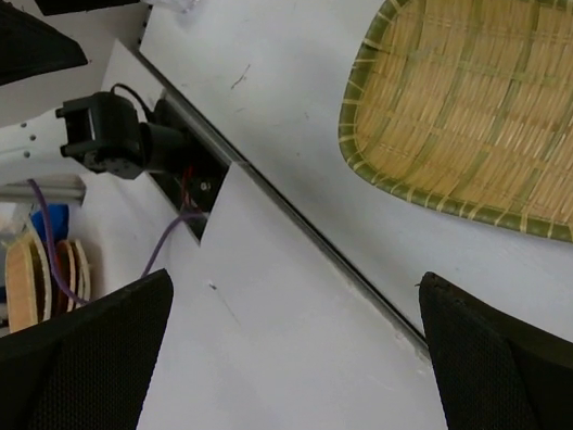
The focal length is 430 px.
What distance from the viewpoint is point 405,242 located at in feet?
1.181

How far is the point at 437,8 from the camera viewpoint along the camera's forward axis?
1.058 ft

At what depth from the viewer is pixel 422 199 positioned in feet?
1.028

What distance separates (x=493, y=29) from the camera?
0.980 feet

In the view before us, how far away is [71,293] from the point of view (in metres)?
0.603

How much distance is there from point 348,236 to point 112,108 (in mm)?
297

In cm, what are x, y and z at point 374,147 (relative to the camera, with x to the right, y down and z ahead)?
(7.5, -5.7, 35.9)

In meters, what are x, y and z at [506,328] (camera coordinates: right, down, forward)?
(0.049, 0.025, 0.090)

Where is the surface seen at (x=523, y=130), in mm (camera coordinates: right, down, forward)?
(163, -58, 284)

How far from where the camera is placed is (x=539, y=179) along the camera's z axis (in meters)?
0.269

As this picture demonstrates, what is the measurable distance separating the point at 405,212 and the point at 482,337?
27.8 centimetres

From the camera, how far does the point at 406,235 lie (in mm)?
360

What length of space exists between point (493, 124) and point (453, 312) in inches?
9.38

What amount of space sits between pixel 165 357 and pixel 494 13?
0.577 meters

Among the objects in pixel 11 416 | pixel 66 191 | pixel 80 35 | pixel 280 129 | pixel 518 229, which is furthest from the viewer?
pixel 66 191

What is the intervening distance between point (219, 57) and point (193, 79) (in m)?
0.059

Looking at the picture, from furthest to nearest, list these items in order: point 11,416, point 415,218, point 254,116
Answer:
point 254,116 > point 415,218 > point 11,416

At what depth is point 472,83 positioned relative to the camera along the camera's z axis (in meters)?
0.317

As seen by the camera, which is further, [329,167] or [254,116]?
[254,116]

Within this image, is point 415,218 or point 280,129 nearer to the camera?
point 415,218

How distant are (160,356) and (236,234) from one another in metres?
0.256

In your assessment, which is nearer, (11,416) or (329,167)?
(11,416)

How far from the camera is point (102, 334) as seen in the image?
0.335 feet
